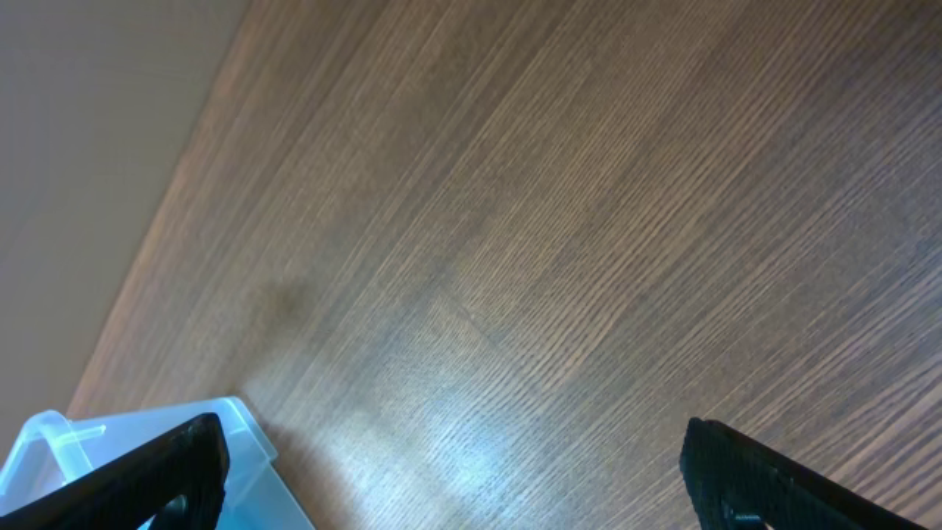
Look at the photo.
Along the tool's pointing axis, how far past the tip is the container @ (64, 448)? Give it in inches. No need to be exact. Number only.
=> 5
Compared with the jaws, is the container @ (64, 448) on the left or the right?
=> left
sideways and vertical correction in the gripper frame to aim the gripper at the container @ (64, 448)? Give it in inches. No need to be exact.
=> left 9, down 6
